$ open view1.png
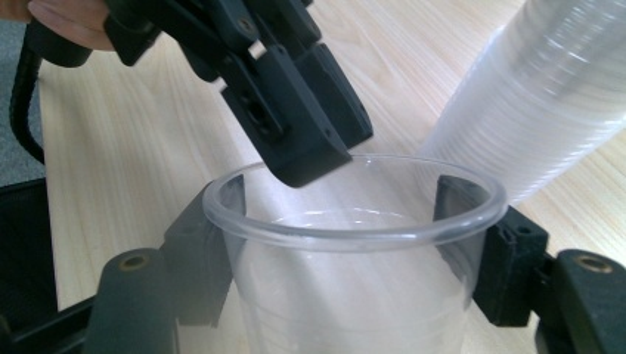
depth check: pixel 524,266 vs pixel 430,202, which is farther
pixel 430,202
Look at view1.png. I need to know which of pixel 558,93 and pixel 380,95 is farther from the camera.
pixel 380,95
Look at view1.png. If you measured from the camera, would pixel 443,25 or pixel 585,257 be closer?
pixel 585,257
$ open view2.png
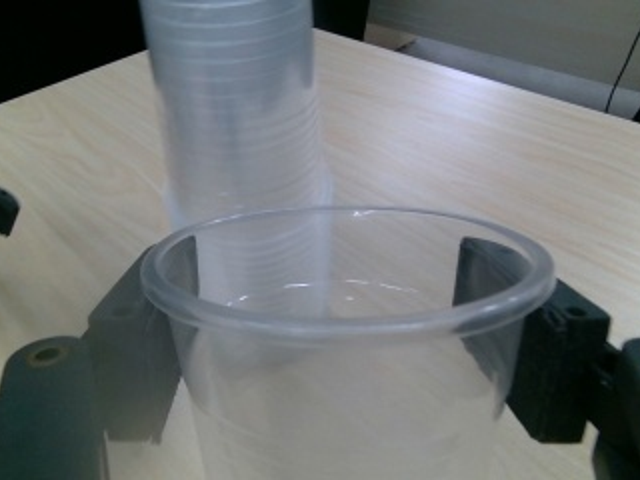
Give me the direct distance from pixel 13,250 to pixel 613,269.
38.5 cm
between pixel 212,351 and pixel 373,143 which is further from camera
pixel 373,143
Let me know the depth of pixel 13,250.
27.8 cm
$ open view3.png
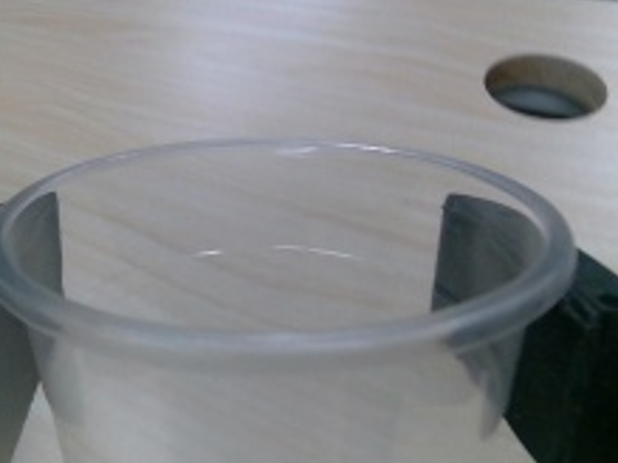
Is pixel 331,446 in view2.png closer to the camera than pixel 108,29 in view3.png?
yes
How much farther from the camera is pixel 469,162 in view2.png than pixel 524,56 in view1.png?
22.0 cm
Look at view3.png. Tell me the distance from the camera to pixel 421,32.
32.9 cm
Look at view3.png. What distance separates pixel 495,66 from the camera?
31.1 cm
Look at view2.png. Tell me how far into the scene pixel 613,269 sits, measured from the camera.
27.5 cm
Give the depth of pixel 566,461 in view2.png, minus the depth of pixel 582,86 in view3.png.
-11.8 cm
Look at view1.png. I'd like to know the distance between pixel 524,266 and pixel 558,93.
9.2 cm
